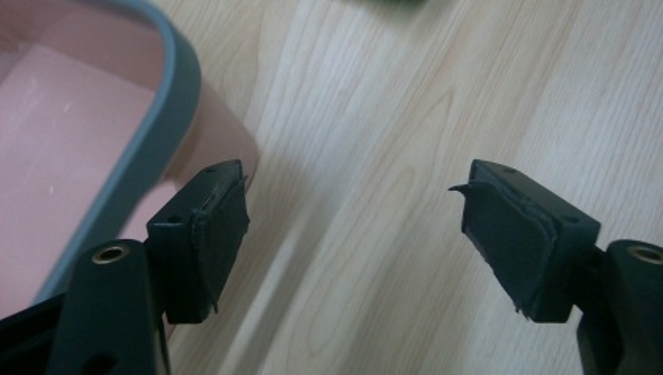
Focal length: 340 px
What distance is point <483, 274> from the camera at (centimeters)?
15.8 centimetres
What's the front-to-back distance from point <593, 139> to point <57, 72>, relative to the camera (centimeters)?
8.9 centimetres
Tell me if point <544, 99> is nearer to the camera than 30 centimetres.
Yes
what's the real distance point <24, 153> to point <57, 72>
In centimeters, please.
6.5 centimetres
